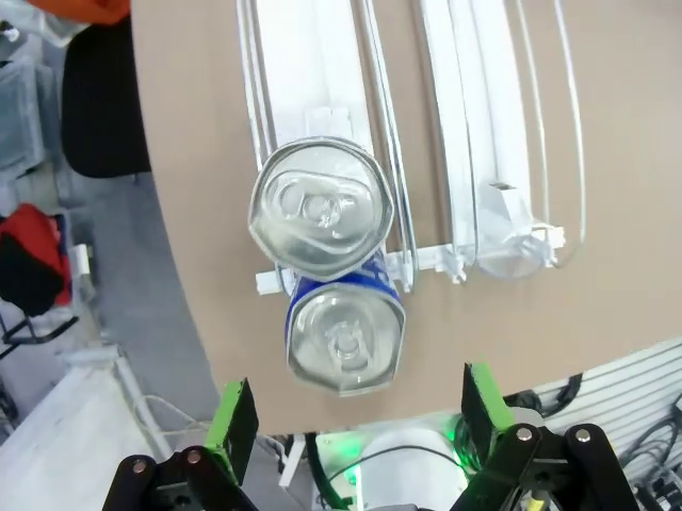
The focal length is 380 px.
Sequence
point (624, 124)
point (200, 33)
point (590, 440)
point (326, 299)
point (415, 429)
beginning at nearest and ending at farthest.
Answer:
1. point (590, 440)
2. point (326, 299)
3. point (200, 33)
4. point (624, 124)
5. point (415, 429)

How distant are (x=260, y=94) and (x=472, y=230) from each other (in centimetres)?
18.3

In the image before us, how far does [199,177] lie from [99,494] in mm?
1442

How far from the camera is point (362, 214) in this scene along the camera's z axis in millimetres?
136

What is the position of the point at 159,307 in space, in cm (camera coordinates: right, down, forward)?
(-68.3, 11.5, 127.4)

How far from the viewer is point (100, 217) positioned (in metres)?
1.159

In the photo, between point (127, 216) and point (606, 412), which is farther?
point (127, 216)

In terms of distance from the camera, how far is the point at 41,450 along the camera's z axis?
847 millimetres

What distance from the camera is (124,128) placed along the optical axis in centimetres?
68.9

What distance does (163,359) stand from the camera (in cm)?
134.2

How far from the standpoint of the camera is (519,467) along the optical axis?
0.080 m

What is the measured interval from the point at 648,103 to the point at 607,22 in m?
0.082

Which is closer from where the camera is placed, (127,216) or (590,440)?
(590,440)

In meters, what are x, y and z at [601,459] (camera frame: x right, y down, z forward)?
(0.065, 0.047, 0.076)

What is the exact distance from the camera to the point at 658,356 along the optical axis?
1.657 feet

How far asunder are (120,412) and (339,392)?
1.577 m

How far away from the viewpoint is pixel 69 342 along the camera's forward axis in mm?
1312

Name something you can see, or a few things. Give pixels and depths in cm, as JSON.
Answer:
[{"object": "dispenser", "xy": [309, 63], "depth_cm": 23.6}]
